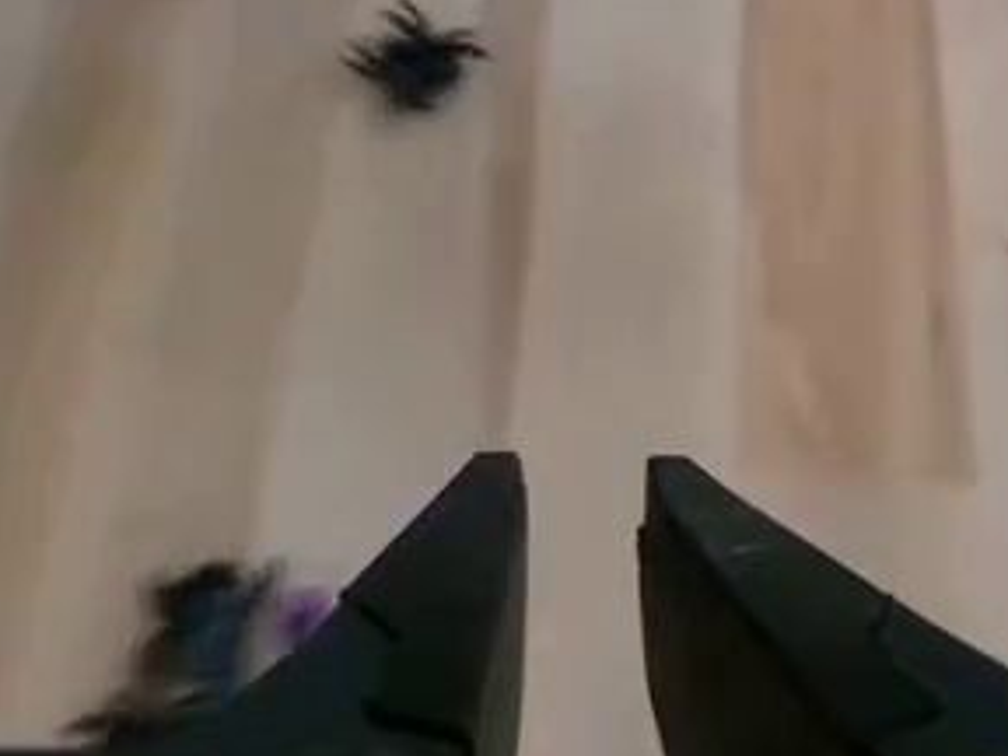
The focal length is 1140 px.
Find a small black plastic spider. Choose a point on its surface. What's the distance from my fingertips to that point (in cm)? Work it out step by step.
Where the fingertips would meet: pixel (598, 521), depth ≈ 10.9 cm
Small black plastic spider: pixel (418, 57), depth ≈ 26.3 cm
Forward = object depth - fingertip depth = 26.3 - 10.9 = 15.4 cm
Right of the fingertips ≈ -2.6 cm
Down from the fingertips ≈ -8.0 cm
Distance = sqrt(forward^2 + right^2 + down^2) = sqrt(15.4^2 + (-2.6)^2 + (-8.0)^2) = 17.5 cm
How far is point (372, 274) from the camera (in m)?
0.240
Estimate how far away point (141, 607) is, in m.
0.212
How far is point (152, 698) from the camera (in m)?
0.203
